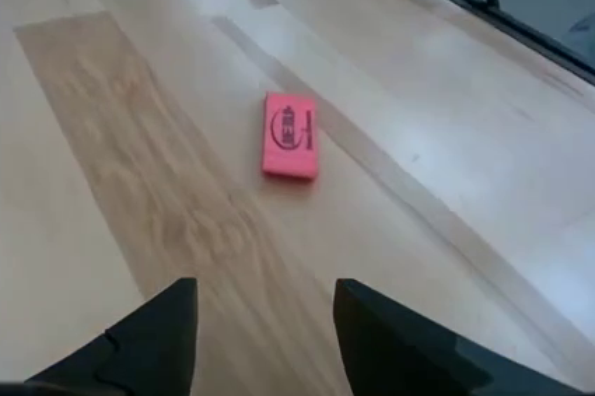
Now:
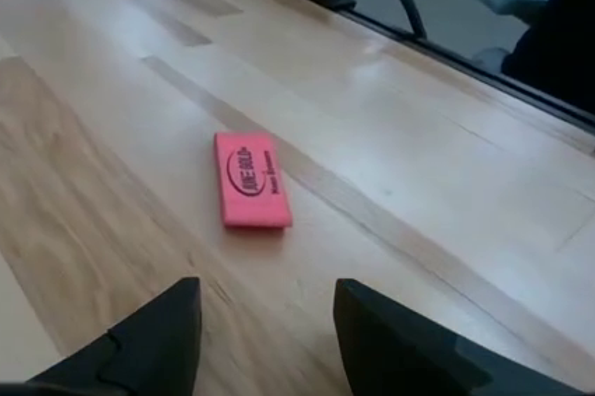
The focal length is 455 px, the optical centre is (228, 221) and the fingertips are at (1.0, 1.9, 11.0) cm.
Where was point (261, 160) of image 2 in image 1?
[302, 119]
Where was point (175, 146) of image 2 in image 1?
[230, 99]
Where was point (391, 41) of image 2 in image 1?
[459, 9]
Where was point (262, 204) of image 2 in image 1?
[295, 158]
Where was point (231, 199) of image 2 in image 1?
[270, 150]
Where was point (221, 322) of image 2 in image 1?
[248, 246]
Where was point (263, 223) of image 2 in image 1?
[294, 174]
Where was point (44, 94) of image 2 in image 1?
[125, 47]
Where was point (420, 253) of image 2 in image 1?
[432, 214]
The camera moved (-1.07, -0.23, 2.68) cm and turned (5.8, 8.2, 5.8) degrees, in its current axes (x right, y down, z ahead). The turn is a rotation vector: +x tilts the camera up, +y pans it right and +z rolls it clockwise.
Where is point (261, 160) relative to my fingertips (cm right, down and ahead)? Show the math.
Match in image 1: (302, 119)
Lens distortion: small
Without the rotation = (302, 119) rotated by (-5.8, -8.2, -5.8) degrees = (228, 164)
Disparity in x = 228 − 261 = -33 px
Pixels from centre = 228 − 228 = 0 px
Depth = (focal length × move right − pixels from centre × move ahead) / disparity = (455 × (-1.07) − 0 × 2.68) / (-33) = (-486.85 − 0) / (-33) = -486.85 / (-33) = 14.8 cm
Right of the camera = (x − centre x) × depth / focal length = (261 − 228) × 14.8 / 455 = 1.1 cm
Down from the camera = (y − centre y) × depth / focal length = (160 − 221) × 14.8 / 455 = -2.0 cm
From the fingertips = (right, down, depth) − fingertips = (1.1, -2.0, 14.8) − (1.0, 1.9, 11.0) = (0.1, -3.9, 3.8) cm
Is that point where the fingertips would close? no
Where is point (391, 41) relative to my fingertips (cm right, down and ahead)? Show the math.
Match in image 1: (459, 9)
Lens distortion: small
Without the rotation = (459, 9) rotated by (-5.8, -8.2, -5.8) degrees = (357, 56)
Disparity in x = 357 − 391 = -34 px
Pixels from centre = 357 − 228 = 129 px
Depth = (focal length × move right − pixels from centre × move ahead) / disparity = (455 × (-1.07) − 129 × 2.68) / (-34) = (-486.85 − 345.72) / (-34) = -832.57 / (-34) = 24.5 cm
Right of the camera = (x − centre x) × depth / focal length = (391 − 228) × 24.5 / 455 = 8.8 cm
Down from the camera = (y − centre y) × depth / focal length = (41 − 221) × 24.5 / 455 = -9.7 cm
From the fingertips = (right, down, depth) − fingertips = (8.8, -9.7, 24.5) − (1.0, 1.9, 11.0) = (7.8, -11.6, 13.5) cm
Is that point where the fingertips would close? no
